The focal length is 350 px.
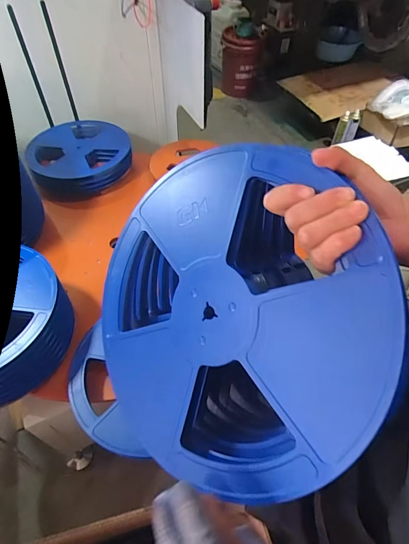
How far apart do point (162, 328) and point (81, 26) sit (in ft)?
3.443

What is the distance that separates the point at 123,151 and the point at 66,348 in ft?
2.075

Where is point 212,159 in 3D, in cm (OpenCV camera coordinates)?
(0.8, -11.2, 34.9)

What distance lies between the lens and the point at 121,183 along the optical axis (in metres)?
1.106

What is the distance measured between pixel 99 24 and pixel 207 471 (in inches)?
45.80

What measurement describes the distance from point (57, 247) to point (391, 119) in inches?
72.00

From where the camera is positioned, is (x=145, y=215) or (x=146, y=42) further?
(x=146, y=42)

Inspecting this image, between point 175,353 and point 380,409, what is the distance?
0.632 ft

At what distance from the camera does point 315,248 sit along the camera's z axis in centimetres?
27.3

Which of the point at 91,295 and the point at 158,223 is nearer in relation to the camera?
the point at 158,223

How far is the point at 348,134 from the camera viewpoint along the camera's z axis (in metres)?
1.964

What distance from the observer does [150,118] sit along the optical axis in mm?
1311

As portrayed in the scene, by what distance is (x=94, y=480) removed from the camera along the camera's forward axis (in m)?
1.023

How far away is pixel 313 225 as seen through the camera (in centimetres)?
26.9

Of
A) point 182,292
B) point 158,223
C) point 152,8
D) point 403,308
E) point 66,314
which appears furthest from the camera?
point 152,8

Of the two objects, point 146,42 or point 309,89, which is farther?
point 309,89

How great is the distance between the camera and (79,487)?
3.316 feet

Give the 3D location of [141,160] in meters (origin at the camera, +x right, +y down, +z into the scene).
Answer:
(-0.207, -0.368, 1.153)

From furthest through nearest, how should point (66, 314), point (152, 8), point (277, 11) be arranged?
point (277, 11)
point (152, 8)
point (66, 314)

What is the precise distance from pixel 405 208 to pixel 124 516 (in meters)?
0.580

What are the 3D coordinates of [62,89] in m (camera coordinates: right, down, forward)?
(-0.456, -0.589, 1.127)

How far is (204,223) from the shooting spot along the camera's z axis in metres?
0.383

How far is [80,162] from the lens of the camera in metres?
1.051
